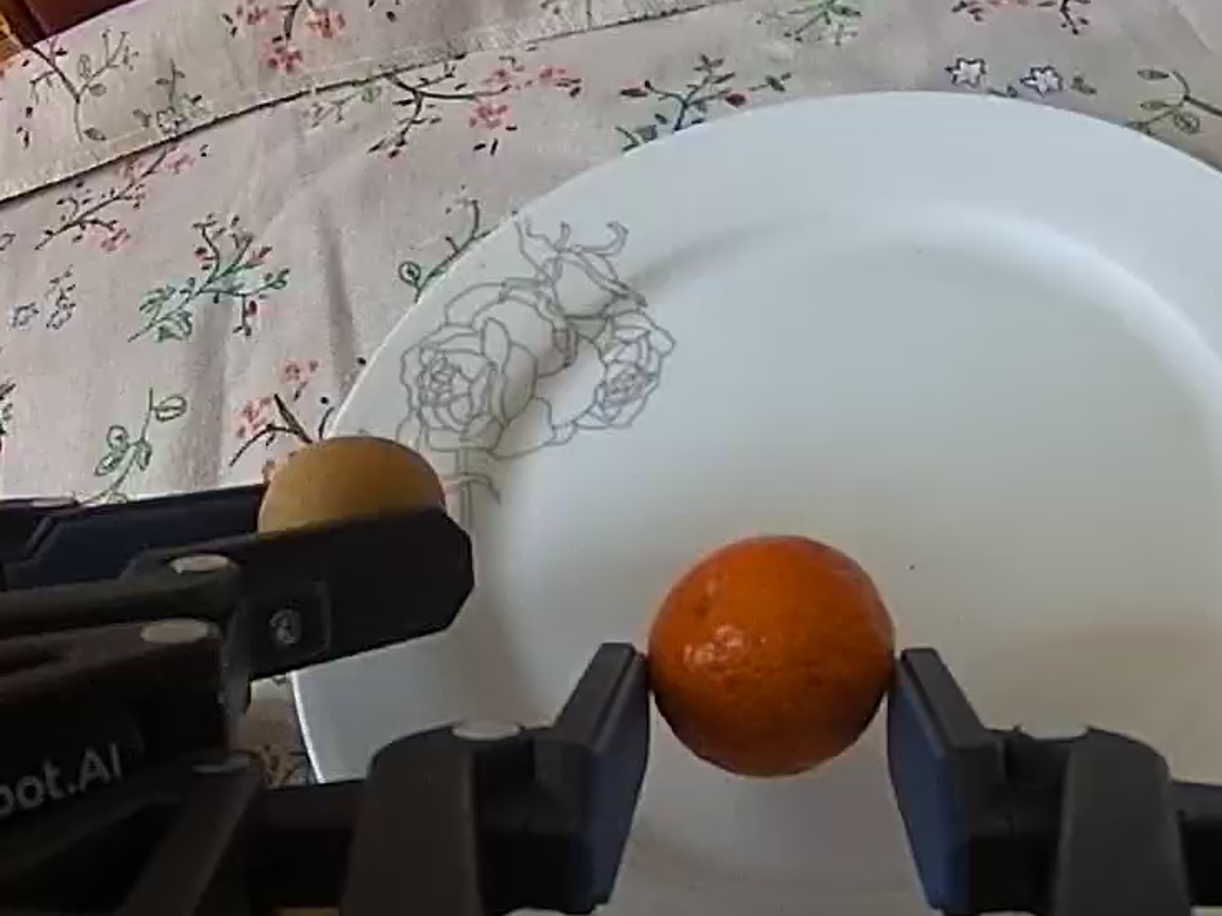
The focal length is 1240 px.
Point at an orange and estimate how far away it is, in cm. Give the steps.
Pixel: (773, 644)
Opposite edges: (649, 655), (893, 655)
Apparent span = 893 - 649 = 244 px
Actual span ≈ 2.8 cm
Depth = focal length · actual span / apparent span = 1240 · 2.8 / 244 = 14.2 cm
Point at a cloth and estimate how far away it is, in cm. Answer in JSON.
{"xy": [117, 268], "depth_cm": 31.4}
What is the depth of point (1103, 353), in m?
0.23
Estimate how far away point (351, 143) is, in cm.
32.1
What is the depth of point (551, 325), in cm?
25.0
